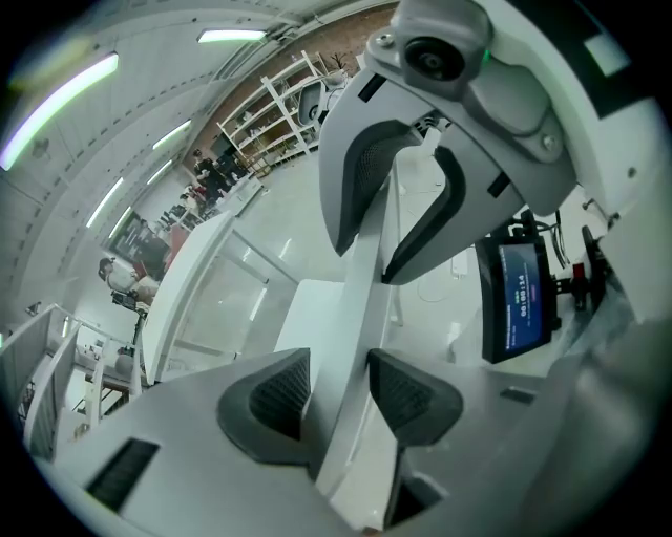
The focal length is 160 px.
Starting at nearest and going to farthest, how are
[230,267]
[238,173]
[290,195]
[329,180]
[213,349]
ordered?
[329,180] < [213,349] < [230,267] < [290,195] < [238,173]

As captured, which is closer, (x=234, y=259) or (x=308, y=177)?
(x=234, y=259)

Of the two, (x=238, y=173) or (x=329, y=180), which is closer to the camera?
(x=329, y=180)

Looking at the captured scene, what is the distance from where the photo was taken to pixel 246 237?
2.448ft

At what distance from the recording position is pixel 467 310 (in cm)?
72.1

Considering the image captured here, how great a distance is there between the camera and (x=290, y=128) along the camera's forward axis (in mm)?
3023

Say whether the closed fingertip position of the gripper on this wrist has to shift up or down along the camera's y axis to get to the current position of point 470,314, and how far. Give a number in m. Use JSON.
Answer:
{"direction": "down", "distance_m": 0.197}

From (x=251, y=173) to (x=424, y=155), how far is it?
3415 millimetres

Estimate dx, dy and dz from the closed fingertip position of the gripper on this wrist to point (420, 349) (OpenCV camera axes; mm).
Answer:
(428, 379, 628)

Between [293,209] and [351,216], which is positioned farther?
[293,209]

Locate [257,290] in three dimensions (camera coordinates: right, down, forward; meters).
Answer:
(-0.804, 0.209, 1.464)

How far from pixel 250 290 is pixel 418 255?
5.710ft

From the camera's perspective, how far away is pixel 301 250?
1.498 meters

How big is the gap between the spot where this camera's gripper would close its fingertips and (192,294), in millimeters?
749

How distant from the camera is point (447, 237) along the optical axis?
7.5 cm

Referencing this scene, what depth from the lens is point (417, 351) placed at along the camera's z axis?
0.738m

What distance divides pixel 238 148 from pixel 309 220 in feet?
13.682

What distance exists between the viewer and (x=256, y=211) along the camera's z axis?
256.0cm

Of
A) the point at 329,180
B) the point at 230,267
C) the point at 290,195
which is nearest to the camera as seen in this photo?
the point at 329,180

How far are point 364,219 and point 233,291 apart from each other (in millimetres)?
1993

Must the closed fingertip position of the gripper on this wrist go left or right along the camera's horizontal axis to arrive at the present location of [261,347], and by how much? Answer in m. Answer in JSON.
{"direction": "left", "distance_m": 0.616}

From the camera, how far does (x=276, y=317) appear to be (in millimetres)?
1207

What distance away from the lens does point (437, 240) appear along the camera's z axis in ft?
0.258

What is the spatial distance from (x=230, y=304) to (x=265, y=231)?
1054 millimetres

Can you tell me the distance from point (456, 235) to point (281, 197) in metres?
2.787

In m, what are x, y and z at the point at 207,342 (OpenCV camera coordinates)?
(-1.484, 0.833, 1.391)

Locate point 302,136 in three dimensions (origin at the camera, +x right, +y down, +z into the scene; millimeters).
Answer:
(-872, -3225, 3144)
